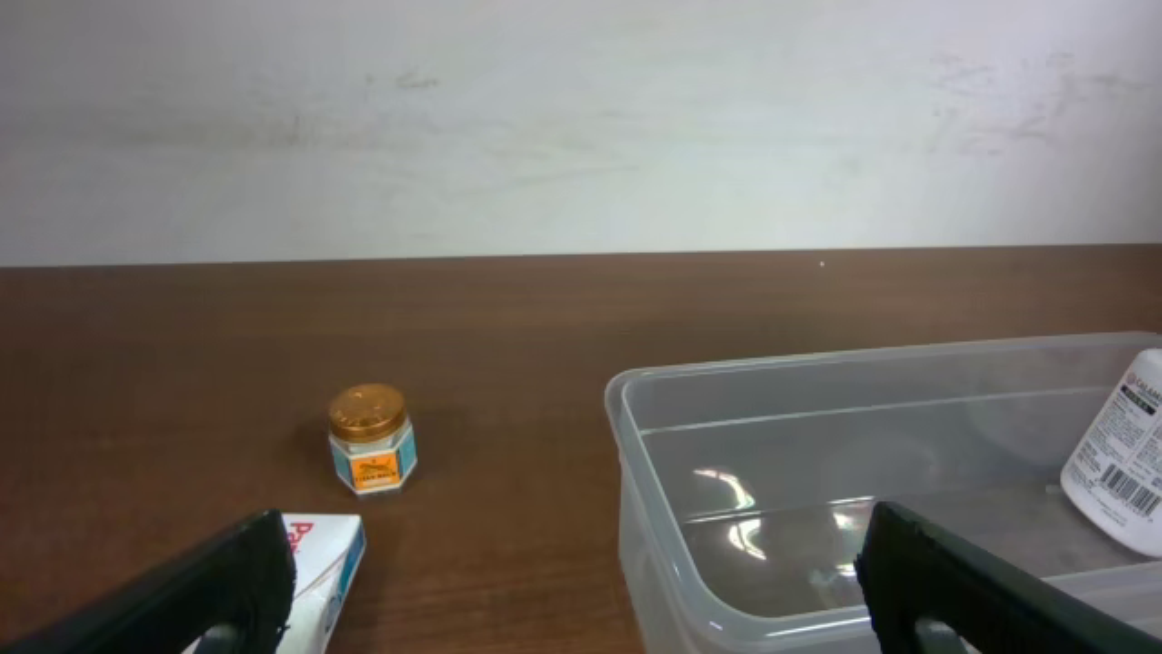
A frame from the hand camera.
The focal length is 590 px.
### Would cropping away the right half of this picture keep the part of the container at (768, 444) in view?
A) yes B) no
B

### Looking at a transparency of this image from the side where it reads correctly, is the container at (768, 444) to the left or right?
A) left B) right
B

